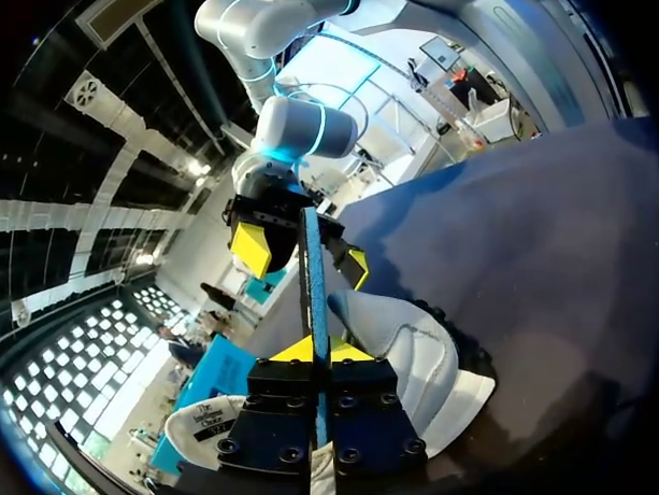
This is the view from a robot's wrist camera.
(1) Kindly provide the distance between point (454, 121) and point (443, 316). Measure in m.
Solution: approx. 2.955 meters
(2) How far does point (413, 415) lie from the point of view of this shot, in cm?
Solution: approx. 9.0 centimeters
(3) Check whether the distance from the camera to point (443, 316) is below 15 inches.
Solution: yep
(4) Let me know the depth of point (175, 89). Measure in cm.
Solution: approx. 316.1 centimeters
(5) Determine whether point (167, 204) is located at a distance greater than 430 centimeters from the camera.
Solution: yep
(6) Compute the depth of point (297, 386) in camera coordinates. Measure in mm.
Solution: approx. 69 millimeters
